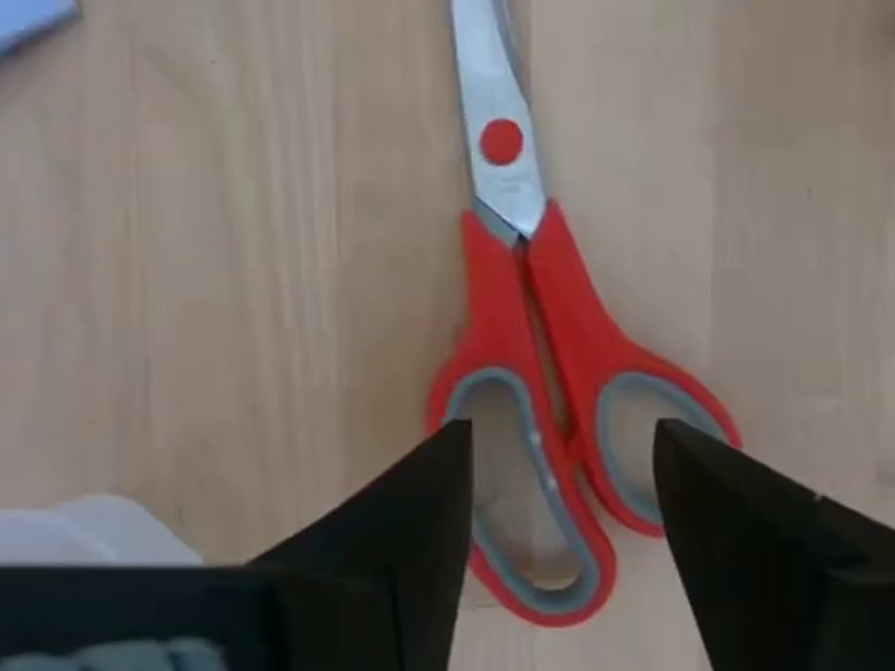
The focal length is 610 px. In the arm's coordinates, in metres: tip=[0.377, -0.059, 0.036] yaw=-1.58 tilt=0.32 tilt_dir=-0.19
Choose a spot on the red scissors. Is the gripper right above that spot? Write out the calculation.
Red scissors: at (539, 399)
Going straight down, the gripper lands at: (541, 411)
Gap right in the image ≈ -0.001 m
Gap up in the image ≈ 0.003 m
Image right, in the arm's axes = (cos(yaw), sin(yaw)) = (cos(-1.58), sin(-1.58)) = (-0.009, -1.000)
Image up, in the arm's axes = (-sin(yaw), cos(yaw)) = (1.000, -0.009)
Move = gap right × image right + gap up × image up = -0.001 × (-0.009, -1.000) + 0.003 × (1.000, -0.009) = (0.003, 0.001) m
Target = tip + move = (0.377, -0.059) + (0.003, 0.001) = (0.380, -0.058) m
Distance to move = √(0.003² + 0.001²) = 0.003 m
Lined up (within 0.02 m)? 0.003 < 0.02, so yes
